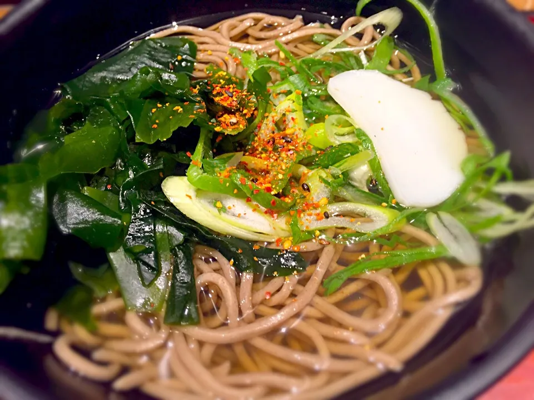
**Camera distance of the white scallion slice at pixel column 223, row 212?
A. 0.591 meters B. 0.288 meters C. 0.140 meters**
C. 0.140 meters

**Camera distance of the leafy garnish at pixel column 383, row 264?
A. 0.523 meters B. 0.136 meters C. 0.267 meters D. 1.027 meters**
B. 0.136 meters

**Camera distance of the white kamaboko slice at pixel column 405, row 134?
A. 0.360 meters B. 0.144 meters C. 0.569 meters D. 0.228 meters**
B. 0.144 meters

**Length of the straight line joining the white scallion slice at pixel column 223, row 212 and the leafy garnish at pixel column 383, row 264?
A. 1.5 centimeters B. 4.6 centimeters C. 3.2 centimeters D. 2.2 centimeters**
B. 4.6 centimeters

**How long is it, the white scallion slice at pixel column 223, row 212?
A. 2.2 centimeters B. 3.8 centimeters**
B. 3.8 centimeters

